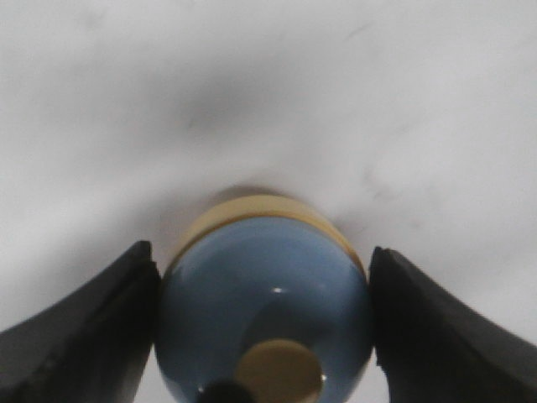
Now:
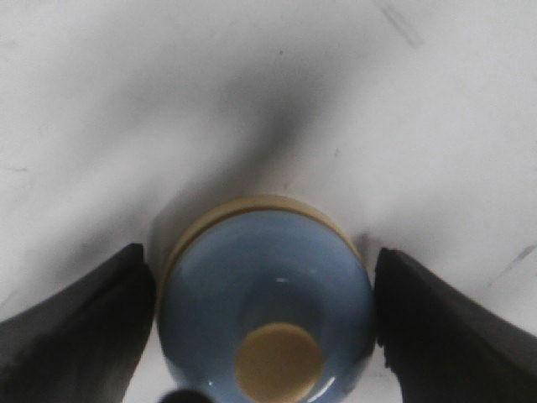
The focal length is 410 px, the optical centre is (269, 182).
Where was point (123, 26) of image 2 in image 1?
out of view
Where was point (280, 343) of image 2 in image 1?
moved
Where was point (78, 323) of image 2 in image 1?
on the gripper
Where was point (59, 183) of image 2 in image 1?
out of view
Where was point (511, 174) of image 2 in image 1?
out of view
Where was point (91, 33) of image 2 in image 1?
out of view
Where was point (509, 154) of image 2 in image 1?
out of view
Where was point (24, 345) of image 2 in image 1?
on the gripper
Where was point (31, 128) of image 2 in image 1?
out of view
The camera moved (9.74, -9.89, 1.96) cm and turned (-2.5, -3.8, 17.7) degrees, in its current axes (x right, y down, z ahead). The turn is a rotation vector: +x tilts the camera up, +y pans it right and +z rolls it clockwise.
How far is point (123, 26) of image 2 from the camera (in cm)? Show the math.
Same point in image 1: out of view, so can't triangulate
Depth by eye ~ 12.0 cm
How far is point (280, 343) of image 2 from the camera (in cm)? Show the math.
Same point in image 1: it moved, so can't triangulate
Depth by eye ~ 8.9 cm
